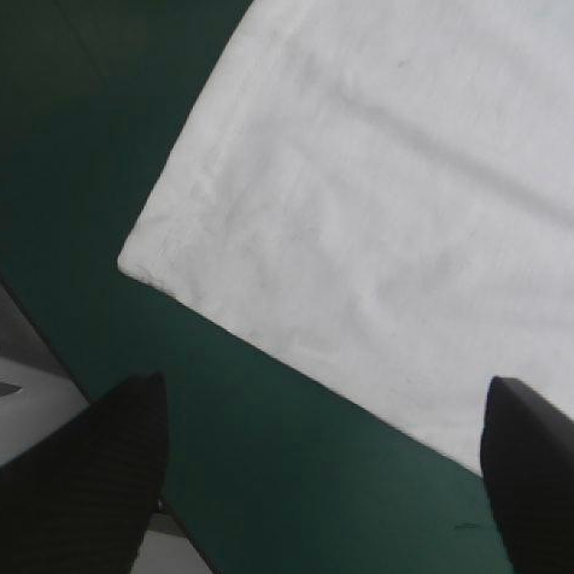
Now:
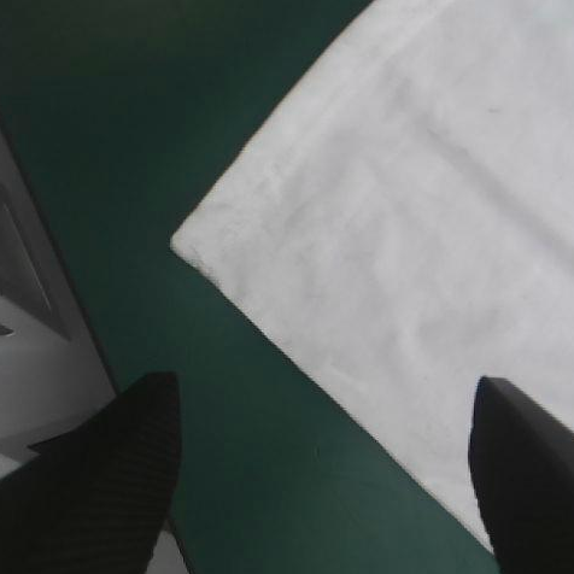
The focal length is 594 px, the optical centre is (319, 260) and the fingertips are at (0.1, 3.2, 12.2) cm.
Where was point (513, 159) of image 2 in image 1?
[430, 106]
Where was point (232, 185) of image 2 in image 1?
[165, 195]
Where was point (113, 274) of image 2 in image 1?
[72, 308]
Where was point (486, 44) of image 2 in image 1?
[380, 2]
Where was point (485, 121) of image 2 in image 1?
[395, 76]
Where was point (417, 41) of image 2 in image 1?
[313, 15]
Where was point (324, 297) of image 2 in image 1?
[279, 281]
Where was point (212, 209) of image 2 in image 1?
[151, 223]
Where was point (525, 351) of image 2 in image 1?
[484, 286]
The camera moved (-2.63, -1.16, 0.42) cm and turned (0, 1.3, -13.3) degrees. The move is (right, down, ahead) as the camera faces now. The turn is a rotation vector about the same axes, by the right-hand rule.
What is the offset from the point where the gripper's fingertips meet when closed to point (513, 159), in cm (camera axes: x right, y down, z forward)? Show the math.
In image 1: (430, 106)
Lens distortion: small
Corrected for the turn = (430, 106) rotated by (0, -1.3, 13.3) degrees = (448, 135)
Disparity in x = 448 - 513 = -65 px
Pixels from centre = 448 - 319 = 129 px
Depth = (focal length · move right - pixels from centre · move ahead) / disparity = (594 · (-2.63) - 129 · 0.42) / (-65) = (-1562.22 - 54.18) / (-65) = -1616.4 / (-65) = 24.9 cm
Right of the camera = (x - centre x) · depth / focal length = (513 - 319) · 24.9 / 594 = 8.1 cm
Down from the camera = (y - centre y) · depth / focal length = (159 - 260) · 24.9 / 594 = -4.2 cm
Offset = (right, down, depth) - fingertips = (8.1, -4.2, 24.9) - (0.1, 3.2, 12.2) = (8.0, -7.4, 12.7) cm
If I closed now, would that point be between the fingertips? no
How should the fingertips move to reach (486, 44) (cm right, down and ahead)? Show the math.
In image 1: (380, 2)
Lens distortion: small
Corrected for the turn = (380, 2) rotated by (0, -1.3, 13.3) degrees = (424, 22)
Disparity in x = 424 - 486 = -62 px
Pixels from centre = 424 - 319 = 105 px
Depth = (focal length · move right - pixels from centre · move ahead) / disparity = (594 · (-2.63) - 105 · 0.42) / (-62) = (-1562.22 - 44.1) / (-62) = -1606.32 / (-62) = 25.9 cm
Right of the camera = (x - centre x) · depth / focal length = (486 - 319) · 25.9 / 594 = 7.3 cm
Down from the camera = (y - centre y) · depth / focal length = (44 - 260) · 25.9 / 594 = -9.4 cm
Offset = (right, down, depth) - fingertips = (7.3, -9.4, 25.9) - (0.1, 3.2, 12.2) = (7.2, -12.6, 13.7) cm
If I closed now, would that point be between the fingertips? no
